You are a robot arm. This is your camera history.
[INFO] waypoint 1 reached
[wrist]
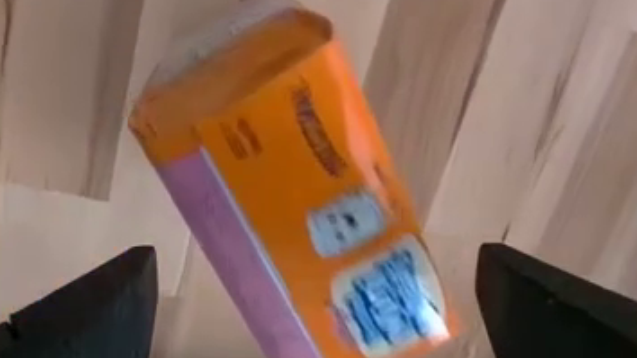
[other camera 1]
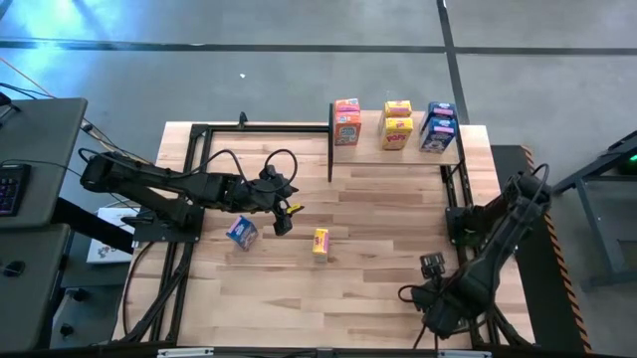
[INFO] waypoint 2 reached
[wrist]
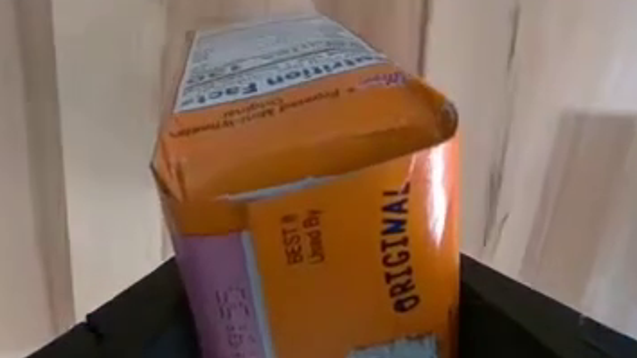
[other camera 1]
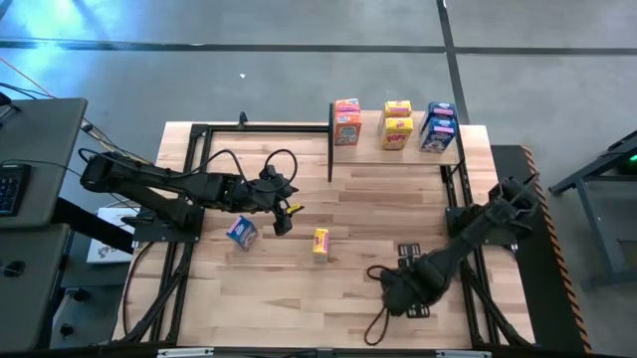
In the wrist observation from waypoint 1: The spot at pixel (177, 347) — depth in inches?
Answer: About 10.3 in
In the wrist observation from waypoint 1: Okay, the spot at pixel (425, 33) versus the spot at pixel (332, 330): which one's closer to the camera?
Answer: The spot at pixel (332, 330)
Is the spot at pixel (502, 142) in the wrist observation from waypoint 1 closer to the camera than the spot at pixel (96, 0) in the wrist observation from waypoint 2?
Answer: No
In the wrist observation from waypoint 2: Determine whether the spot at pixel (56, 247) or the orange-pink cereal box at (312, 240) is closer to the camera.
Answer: The orange-pink cereal box at (312, 240)
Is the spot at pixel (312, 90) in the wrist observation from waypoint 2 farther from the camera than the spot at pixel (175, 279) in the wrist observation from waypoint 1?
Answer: No
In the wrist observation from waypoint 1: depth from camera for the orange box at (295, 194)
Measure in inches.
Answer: About 4.2 in
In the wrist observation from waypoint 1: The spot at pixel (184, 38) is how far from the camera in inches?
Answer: About 8.4 in
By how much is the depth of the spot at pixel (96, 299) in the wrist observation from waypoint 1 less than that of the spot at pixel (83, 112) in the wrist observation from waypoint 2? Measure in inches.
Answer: 5.0 in
